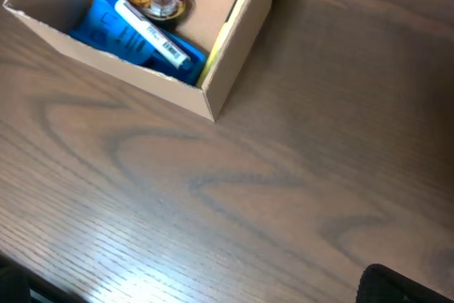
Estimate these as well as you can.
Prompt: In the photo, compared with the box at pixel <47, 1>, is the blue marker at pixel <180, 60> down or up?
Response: Down

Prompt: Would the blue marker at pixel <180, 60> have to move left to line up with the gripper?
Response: Nope

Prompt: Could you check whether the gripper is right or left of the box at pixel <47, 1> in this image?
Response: Right

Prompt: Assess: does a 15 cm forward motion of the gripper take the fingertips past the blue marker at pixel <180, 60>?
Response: Nope

